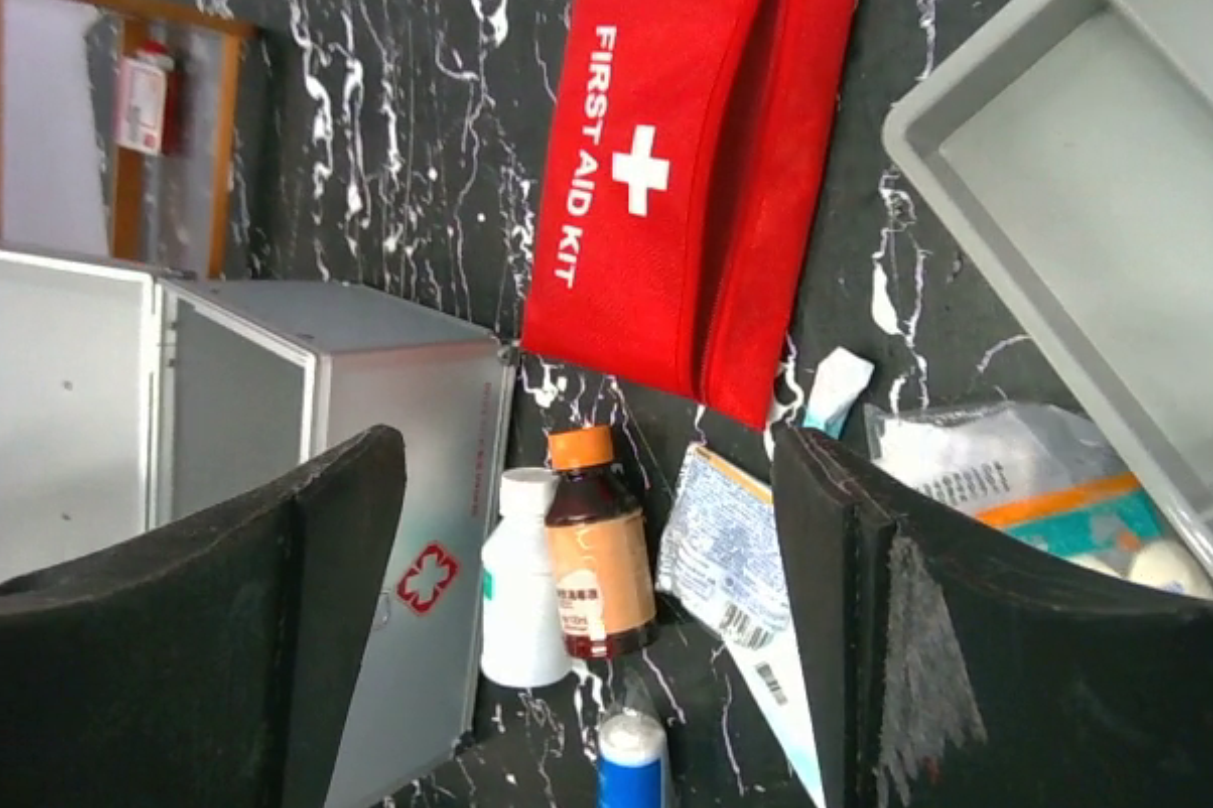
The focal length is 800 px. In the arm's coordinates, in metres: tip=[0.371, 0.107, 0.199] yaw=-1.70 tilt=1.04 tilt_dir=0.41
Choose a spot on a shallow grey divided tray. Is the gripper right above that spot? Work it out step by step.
Shallow grey divided tray: pixel (1087, 142)
Where the gripper would land: (922, 380)
Gap right in the picture ~ 0.052 m
Gap up in the picture ~ 0.078 m
Picture right, in the arm's axes = (cos(yaw), sin(yaw)) = (cos(-1.70), sin(-1.70)) = (-0.129, -0.992)
Picture up, in the arm's axes = (-sin(yaw), cos(yaw)) = (0.992, -0.129)
Move = gap right * picture right + gap up * picture up = 0.052 * (-0.129, -0.992) + 0.078 * (0.992, -0.129) = (0.071, -0.062) m
Goal = tip + move = (0.371, 0.107) + (0.071, -0.062) = (0.442, 0.045) m
Length of the move = sqrt(0.071**2 + (-0.062)**2) = 0.094 m
Lined up (within 0.02 m)? 0.094 >= 0.02, so no
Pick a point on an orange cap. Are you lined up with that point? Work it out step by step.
Orange cap: pixel (577, 448)
Where the gripper would land: (922, 380)
Gap right in the picture ~ -0.140 m
Gap up in the picture ~ -0.035 m
Picture right, in the arm's axes = (cos(yaw), sin(yaw)) = (cos(-1.70), sin(-1.70)) = (-0.129, -0.992)
Picture up, in the arm's axes = (-sin(yaw), cos(yaw)) = (0.992, -0.129)
Move = gap right * picture right + gap up * picture up = -0.140 * (-0.129, -0.992) + (-0.035) * (0.992, -0.129) = (-0.017, 0.143) m
Goal = tip + move = (0.371, 0.107) + (-0.017, 0.143) = (0.354, 0.250) m
Length of the move = sqrt((-0.017)**2 + 0.143**2) = 0.144 m
Lined up (within 0.02 m)? 0.144 >= 0.02, so no
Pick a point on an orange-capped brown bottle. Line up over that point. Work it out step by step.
Orange-capped brown bottle: pixel (595, 522)
Where the gripper would land: (922, 380)
Gap right in the picture ~ -0.125 m
Gap up in the picture ~ -0.065 m
Picture right, in the arm's axes = (cos(yaw), sin(yaw)) = (cos(-1.70), sin(-1.70)) = (-0.129, -0.992)
Picture up, in the arm's axes = (-sin(yaw), cos(yaw)) = (0.992, -0.129)
Move = gap right * picture right + gap up * picture up = -0.125 * (-0.129, -0.992) + (-0.065) * (0.992, -0.129) = (-0.048, 0.132) m
Goal = tip + move = (0.371, 0.107) + (-0.048, 0.132) = (0.323, 0.239) m
Length of the move = sqrt((-0.048)**2 + 0.132**2) = 0.140 m
Lined up before moving (within 0.02 m)? 0.140 >= 0.02, so no
